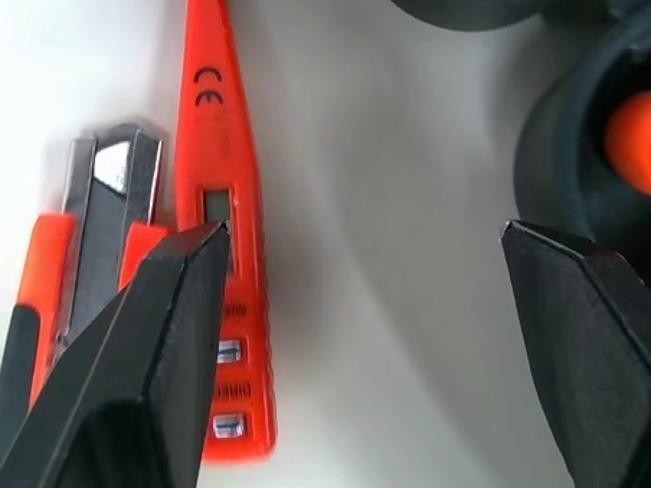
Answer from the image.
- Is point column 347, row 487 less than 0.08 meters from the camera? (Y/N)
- N
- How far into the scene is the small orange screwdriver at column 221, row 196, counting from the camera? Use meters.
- 0.116 meters
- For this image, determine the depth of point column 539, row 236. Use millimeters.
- 97 millimeters
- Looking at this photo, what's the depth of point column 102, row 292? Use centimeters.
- 12.2 centimeters
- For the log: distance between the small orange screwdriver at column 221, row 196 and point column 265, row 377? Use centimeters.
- 3.8 centimeters
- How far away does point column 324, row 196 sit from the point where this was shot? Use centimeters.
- 12.6 centimeters
